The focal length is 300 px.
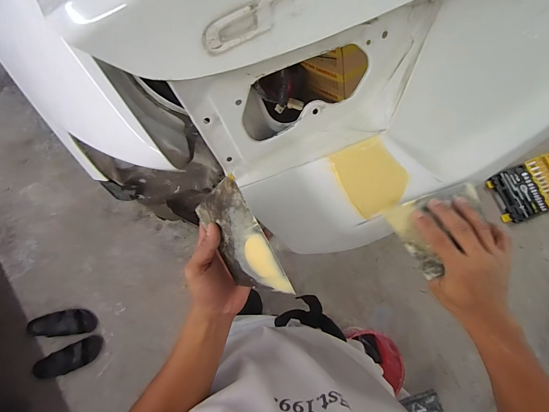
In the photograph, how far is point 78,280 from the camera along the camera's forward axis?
1533 mm

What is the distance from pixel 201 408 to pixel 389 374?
1117 millimetres

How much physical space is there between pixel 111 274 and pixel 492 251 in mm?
1644

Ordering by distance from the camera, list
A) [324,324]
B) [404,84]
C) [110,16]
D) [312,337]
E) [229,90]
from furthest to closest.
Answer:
[324,324] → [312,337] → [404,84] → [229,90] → [110,16]

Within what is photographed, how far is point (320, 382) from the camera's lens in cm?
38.1

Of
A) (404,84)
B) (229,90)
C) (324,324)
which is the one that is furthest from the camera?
(324,324)

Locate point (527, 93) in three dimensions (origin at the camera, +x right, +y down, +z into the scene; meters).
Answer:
(0.365, -0.163, 0.435)

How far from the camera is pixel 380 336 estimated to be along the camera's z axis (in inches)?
50.72

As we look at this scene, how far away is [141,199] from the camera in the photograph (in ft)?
2.335

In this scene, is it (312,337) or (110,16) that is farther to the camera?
(312,337)

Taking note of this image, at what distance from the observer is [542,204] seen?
5.111ft

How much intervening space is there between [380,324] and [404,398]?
319 millimetres

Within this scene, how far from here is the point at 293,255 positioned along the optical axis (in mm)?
1466

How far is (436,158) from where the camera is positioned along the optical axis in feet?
1.404

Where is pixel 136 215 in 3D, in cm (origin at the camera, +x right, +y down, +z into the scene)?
(-73.5, 5.3, 160.6)

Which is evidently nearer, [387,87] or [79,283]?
[387,87]

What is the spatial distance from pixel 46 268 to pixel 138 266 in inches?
18.52

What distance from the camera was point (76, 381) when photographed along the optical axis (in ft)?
4.791

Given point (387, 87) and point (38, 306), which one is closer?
point (387, 87)

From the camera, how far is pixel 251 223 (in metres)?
0.318

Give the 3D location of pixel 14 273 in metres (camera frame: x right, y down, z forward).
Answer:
(-1.331, 0.345, 1.544)

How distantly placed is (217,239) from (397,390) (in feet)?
3.886

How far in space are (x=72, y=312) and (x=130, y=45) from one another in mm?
1622
